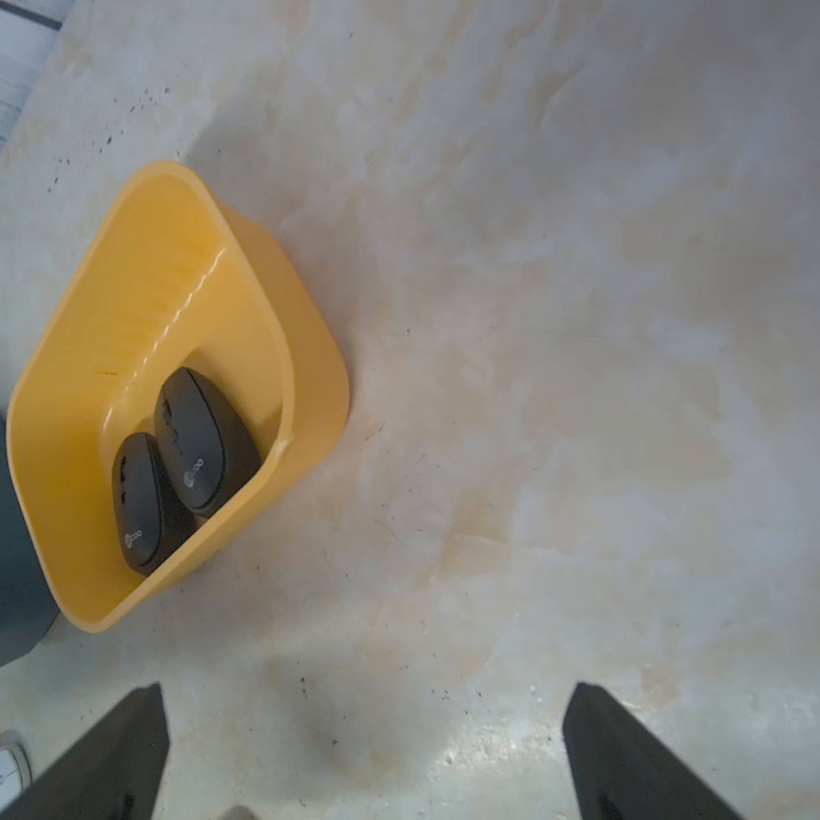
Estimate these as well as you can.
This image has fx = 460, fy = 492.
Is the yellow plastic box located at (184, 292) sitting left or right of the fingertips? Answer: Left!
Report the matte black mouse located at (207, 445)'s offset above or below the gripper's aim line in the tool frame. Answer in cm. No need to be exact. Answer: Down: 4 centimetres.
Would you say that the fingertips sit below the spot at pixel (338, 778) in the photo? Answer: No.
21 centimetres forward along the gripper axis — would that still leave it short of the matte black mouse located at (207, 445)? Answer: no
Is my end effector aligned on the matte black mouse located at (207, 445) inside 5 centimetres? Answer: no
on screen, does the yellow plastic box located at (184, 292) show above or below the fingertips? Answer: Above.
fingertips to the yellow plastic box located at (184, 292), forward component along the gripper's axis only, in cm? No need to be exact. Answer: Approx. 24 centimetres.
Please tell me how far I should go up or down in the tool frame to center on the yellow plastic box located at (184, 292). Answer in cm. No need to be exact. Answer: Up: 3 centimetres.
